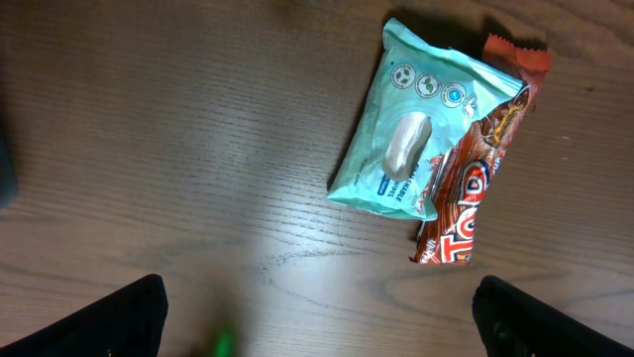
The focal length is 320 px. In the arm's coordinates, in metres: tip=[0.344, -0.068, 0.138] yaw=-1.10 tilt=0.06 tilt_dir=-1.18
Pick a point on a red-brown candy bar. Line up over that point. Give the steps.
Red-brown candy bar: pixel (472, 162)
Going straight down, the gripper lands at: (305, 133)
Error right in the image ≈ 0.110 m
Error up in the image ≈ -0.011 m
Image right, in the arm's axes = (cos(yaw), sin(yaw)) = (cos(-1.10), sin(-1.10)) = (0.454, -0.891)
Image up, in the arm's axes = (-sin(yaw), cos(yaw)) = (0.891, 0.454)
Move = error right · image right + error up · image up = 0.110 · (0.454, -0.891) + (-0.011) · (0.891, 0.454) = (0.040, -0.103) m
Goal = tip + move = (0.344, -0.068) + (0.040, -0.103) = (0.384, -0.171) m
Length of the move = √(0.040² + (-0.103)²) = 0.110 m
Lined up to begin with (within 0.02 m)? 0.110 ≥ 0.02, so no
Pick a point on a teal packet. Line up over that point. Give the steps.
Teal packet: pixel (437, 89)
Going straight down, the gripper lands at: (305, 133)
Error right in the image ≈ 0.073 m
Error up in the image ≈ 0.038 m
Image right, in the arm's axes = (cos(yaw), sin(yaw)) = (cos(-1.10), sin(-1.10)) = (0.454, -0.891)
Image up, in the arm's axes = (-sin(yaw), cos(yaw)) = (0.891, 0.454)
Move = error right · image right + error up · image up = 0.073 · (0.454, -0.891) + 0.038 · (0.891, 0.454) = (0.067, -0.048) m
Goal = tip + move = (0.344, -0.068) + (0.067, -0.048) = (0.411, -0.116) m
Length of the move = √(0.067² + (-0.048)²) = 0.082 m
Lined up to begin with (within 0.02 m)? 0.082 ≥ 0.02, so no
